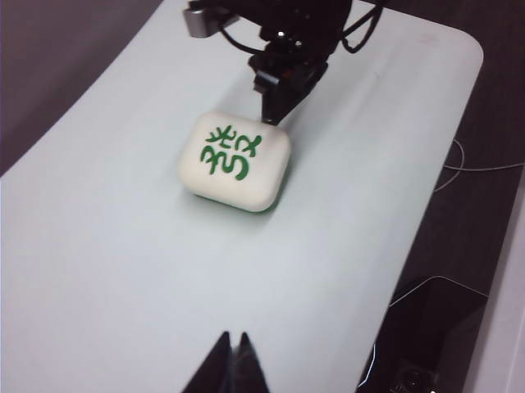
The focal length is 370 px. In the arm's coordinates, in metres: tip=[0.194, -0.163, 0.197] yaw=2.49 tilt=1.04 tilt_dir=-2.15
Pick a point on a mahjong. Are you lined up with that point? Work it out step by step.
Mahjong: pixel (235, 160)
Going straight down, the gripper lands: below the image
Gap right in the image ~ -0.049 m
Gap up in the image ~ 0.201 m
Image right, in the arm's axes = (cos(yaw), sin(yaw)) = (cos(2.49), sin(2.49)) = (-0.795, 0.606)
Image up, in the arm's axes = (-sin(yaw), cos(yaw)) = (-0.606, -0.795)
Move = gap right * image right + gap up * image up = -0.049 * (-0.795, 0.606) + 0.201 * (-0.606, -0.795) = (-0.083, -0.189) m
Target = tip + move = (0.194, -0.163) + (-0.083, -0.189) = (0.111, -0.352) m
Length of the move = sqrt((-0.083)**2 + (-0.189)**2) = 0.206 m
Lined up (within 0.02 m)? 0.206 >= 0.02, so no
